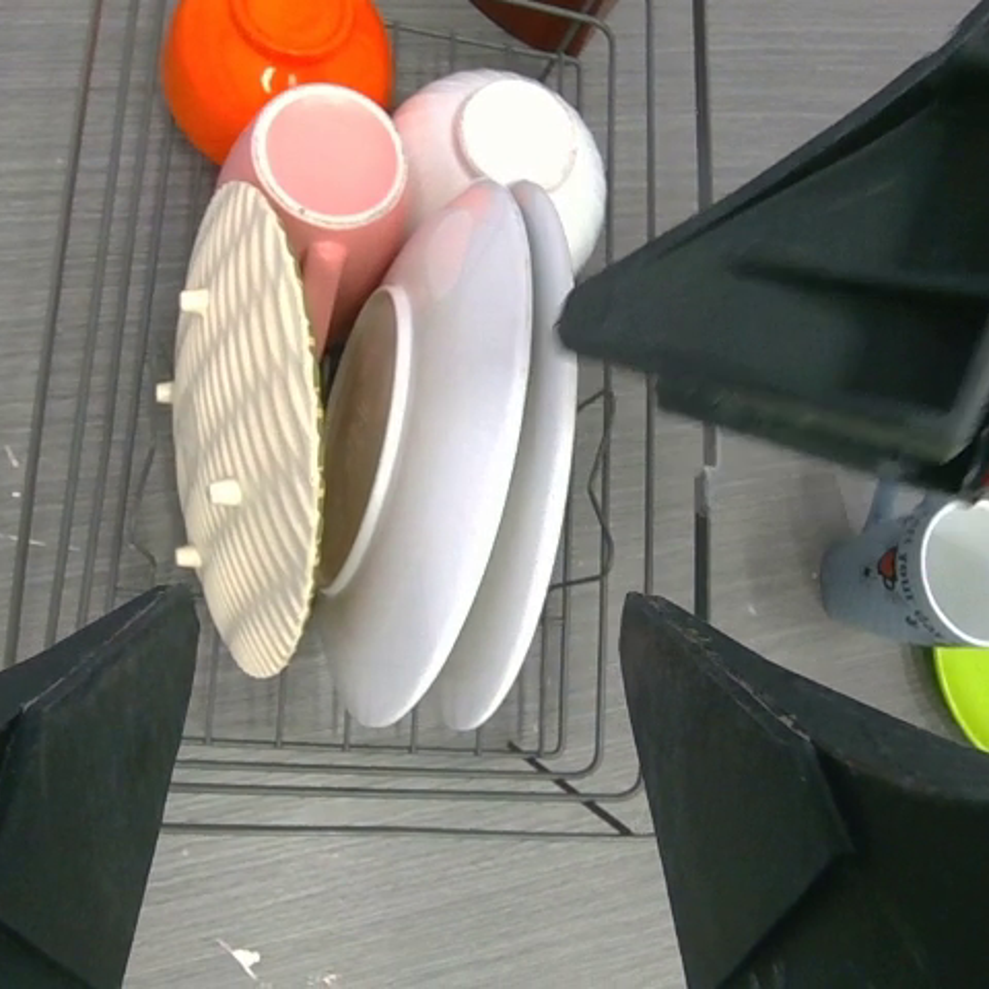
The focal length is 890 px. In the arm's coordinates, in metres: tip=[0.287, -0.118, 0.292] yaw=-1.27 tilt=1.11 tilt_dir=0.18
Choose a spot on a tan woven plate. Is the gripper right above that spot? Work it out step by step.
Tan woven plate: pixel (246, 433)
Going straight down, the gripper lands at: (304, 649)
Offset right in the picture ≈ -0.022 m
Offset up in the picture ≈ 0.065 m
Picture right, in the arm's axes = (cos(yaw), sin(yaw)) = (cos(-1.27), sin(-1.27)) = (0.296, -0.955)
Picture up, in the arm's axes = (-sin(yaw), cos(yaw)) = (0.955, 0.296)
Move = offset right × picture right + offset up × picture up = -0.022 × (0.296, -0.955) + 0.065 × (0.955, 0.296) = (0.056, 0.040) m
New position = tip + move = (0.287, -0.118) + (0.056, 0.040) = (0.343, -0.078) m
Length of the move = √(0.056² + 0.040²) = 0.069 m
Lined up (within 0.02 m)? 0.069 ≥ 0.02, so no
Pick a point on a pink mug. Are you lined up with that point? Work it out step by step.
Pink mug: pixel (326, 161)
Going straight down, the gripper lands at: (304, 649)
Offset right in the picture ≈ 0.003 m
Offset up in the picture ≈ 0.174 m
Picture right, in the arm's axes = (cos(yaw), sin(yaw)) = (cos(-1.27), sin(-1.27)) = (0.296, -0.955)
Picture up, in the arm's axes = (-sin(yaw), cos(yaw)) = (0.955, 0.296)
Move = offset right × picture right + offset up × picture up = 0.003 × (0.296, -0.955) + 0.174 × (0.955, 0.296) = (0.167, 0.049) m
New position = tip + move = (0.287, -0.118) + (0.167, 0.049) = (0.454, -0.069) m
Length of the move = √(0.167² + 0.049²) = 0.174 m
Lined up (within 0.02 m)? 0.174 ≥ 0.02, so no
